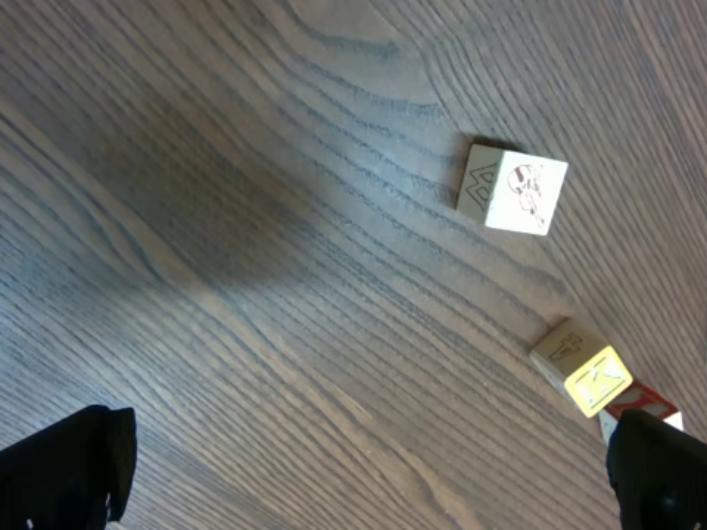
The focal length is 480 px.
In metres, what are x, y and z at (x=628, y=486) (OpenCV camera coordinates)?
(0.050, 0.041, 0.087)

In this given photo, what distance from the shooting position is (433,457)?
0.262 m

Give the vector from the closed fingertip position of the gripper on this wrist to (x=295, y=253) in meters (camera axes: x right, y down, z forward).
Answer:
(-0.024, -0.039, 0.112)

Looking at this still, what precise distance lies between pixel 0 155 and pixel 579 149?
23.9 cm

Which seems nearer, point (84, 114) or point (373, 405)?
point (84, 114)

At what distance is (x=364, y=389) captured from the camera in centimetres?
23.7

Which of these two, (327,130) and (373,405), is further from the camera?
(373,405)

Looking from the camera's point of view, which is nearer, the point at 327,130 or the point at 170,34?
the point at 170,34

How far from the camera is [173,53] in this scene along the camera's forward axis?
17.3 centimetres

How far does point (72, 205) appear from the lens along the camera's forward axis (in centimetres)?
18.1

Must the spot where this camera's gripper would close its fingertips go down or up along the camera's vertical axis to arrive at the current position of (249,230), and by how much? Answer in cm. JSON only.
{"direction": "up", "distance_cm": 4.8}

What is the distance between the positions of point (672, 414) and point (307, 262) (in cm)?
20.9

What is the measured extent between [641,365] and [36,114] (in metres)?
0.320

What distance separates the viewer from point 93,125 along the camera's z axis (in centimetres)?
17.4

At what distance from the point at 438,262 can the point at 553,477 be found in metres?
0.168

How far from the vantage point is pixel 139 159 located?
0.595 feet

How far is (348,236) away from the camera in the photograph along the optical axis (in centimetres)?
21.0

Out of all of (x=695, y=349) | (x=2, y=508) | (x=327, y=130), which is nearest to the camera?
(x=2, y=508)

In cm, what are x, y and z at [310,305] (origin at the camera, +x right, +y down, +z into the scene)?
(-2.0, 1.8, 21.6)

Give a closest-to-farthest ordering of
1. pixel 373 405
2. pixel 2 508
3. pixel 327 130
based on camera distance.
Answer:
1. pixel 2 508
2. pixel 327 130
3. pixel 373 405

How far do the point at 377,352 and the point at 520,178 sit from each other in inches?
4.08

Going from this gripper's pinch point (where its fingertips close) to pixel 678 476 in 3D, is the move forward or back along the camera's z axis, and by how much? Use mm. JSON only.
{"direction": "back", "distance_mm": 22}

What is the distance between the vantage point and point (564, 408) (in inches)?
10.75

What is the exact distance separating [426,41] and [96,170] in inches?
5.41

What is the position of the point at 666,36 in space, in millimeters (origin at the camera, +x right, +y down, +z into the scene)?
(142, -104, 214)

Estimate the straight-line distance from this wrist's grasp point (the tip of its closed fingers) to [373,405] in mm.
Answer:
151

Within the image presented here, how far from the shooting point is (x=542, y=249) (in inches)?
9.26
